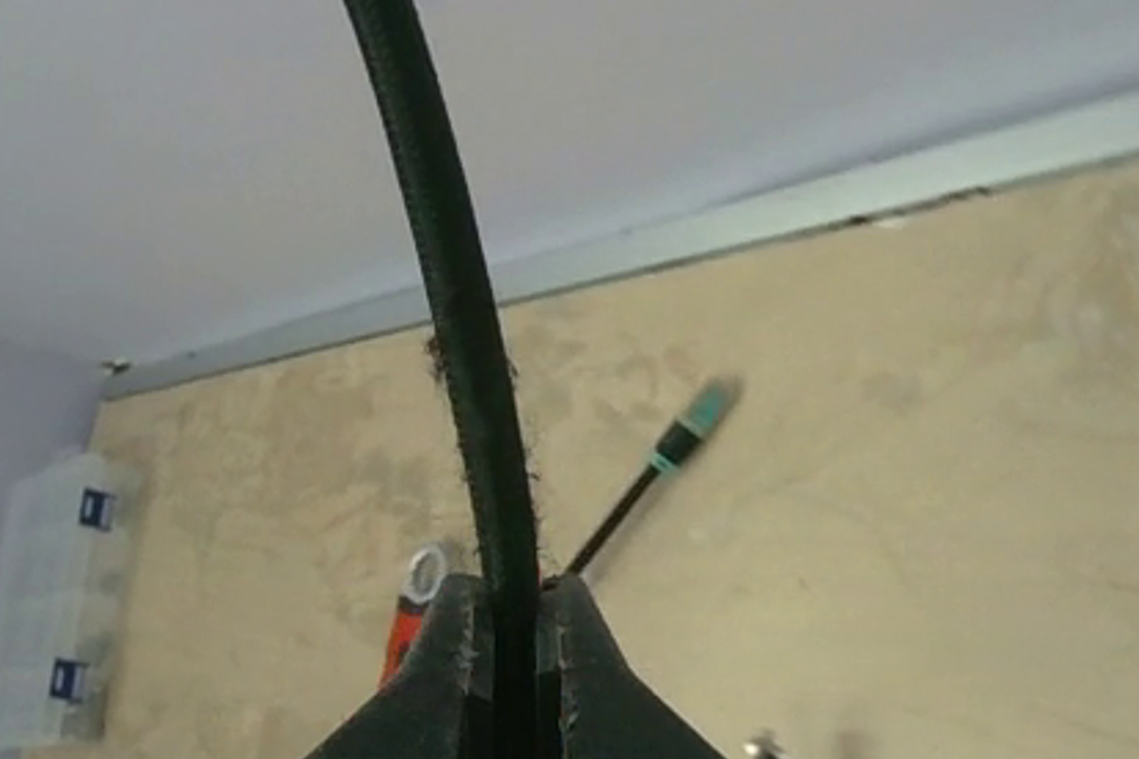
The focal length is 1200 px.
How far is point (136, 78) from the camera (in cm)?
51.9
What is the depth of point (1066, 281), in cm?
39.8
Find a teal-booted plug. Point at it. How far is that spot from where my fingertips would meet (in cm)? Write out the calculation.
Where the fingertips would meet: at (515, 682), depth ≈ 14.8 cm
Teal-booted plug: at (683, 438), depth ≈ 49.4 cm
Ahead = object depth - fingertip depth = 49.4 - 14.8 = 34.6 cm
Right of the fingertips ≈ 6.5 cm
Down from the fingertips ≈ -3.9 cm
Distance = √(ahead² + right² + down²) = √(34.6² + 6.5² + (-3.9)²) = 35.4 cm
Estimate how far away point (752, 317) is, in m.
0.49
